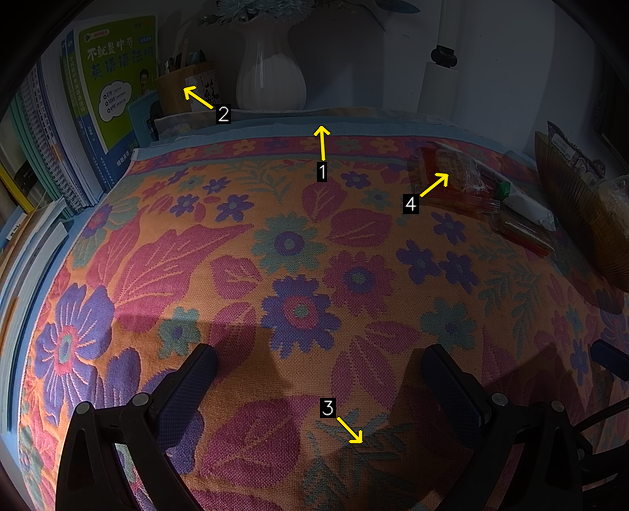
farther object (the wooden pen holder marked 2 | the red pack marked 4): the wooden pen holder
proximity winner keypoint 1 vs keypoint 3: keypoint 3
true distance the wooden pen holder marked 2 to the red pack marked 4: 0.328 m
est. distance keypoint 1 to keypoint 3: 0.289 m
